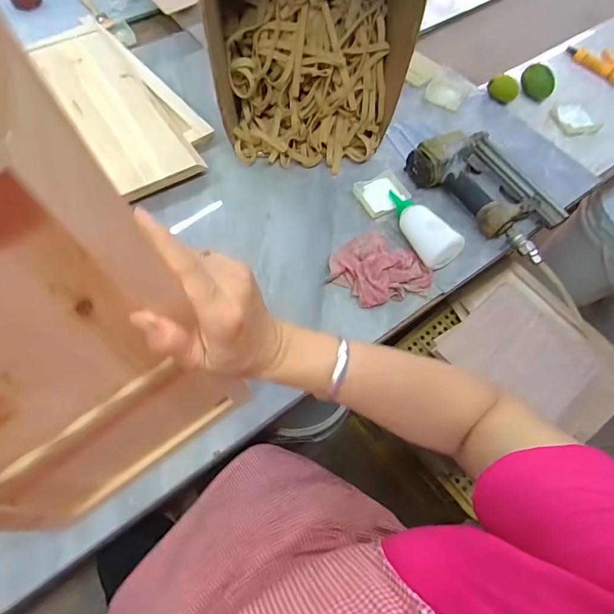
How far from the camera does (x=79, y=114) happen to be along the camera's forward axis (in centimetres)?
65.3

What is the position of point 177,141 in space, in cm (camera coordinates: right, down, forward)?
(-22.1, -28.2, 65.0)

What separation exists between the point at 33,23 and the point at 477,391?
111.4 centimetres

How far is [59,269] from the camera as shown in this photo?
0.186 meters

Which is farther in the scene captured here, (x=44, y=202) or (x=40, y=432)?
(x=40, y=432)

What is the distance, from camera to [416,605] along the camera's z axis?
21.2cm

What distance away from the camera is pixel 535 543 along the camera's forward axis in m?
0.208

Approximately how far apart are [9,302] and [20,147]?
8.8 centimetres

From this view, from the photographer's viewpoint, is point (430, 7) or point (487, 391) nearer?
point (487, 391)

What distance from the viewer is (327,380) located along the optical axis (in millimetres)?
322

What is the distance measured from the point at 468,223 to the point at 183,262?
0.520m

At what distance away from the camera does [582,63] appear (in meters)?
0.804

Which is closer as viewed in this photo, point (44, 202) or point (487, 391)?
point (44, 202)

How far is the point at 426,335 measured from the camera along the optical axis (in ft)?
3.178

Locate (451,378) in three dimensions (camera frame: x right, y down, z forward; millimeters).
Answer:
(125, 62, 332)

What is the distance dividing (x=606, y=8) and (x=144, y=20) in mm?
1096

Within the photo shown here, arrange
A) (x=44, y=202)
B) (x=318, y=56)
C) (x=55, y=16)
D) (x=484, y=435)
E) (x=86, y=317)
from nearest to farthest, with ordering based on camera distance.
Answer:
1. (x=44, y=202)
2. (x=86, y=317)
3. (x=484, y=435)
4. (x=318, y=56)
5. (x=55, y=16)

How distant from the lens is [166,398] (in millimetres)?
365

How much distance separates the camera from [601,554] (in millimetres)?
181

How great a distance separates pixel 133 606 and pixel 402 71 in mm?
819

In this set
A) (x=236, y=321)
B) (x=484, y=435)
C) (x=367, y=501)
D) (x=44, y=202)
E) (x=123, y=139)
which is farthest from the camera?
(x=123, y=139)

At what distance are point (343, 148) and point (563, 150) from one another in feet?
1.382

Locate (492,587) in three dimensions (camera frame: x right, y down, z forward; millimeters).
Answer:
(99, 150, 203)
